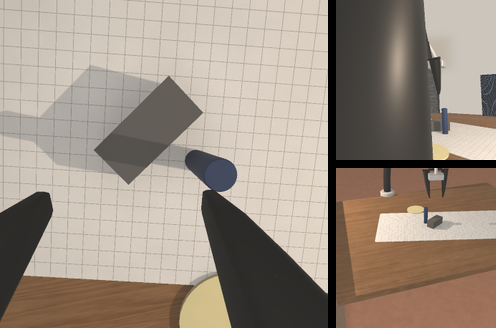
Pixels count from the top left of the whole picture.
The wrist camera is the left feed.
(1) Is the cylinder within 24 mm of the gripper's line of approach?
Solution: No
(2) Estimate how much forward motion is left before the fingertips draw level with the cylinder.
Solution: About 46 mm
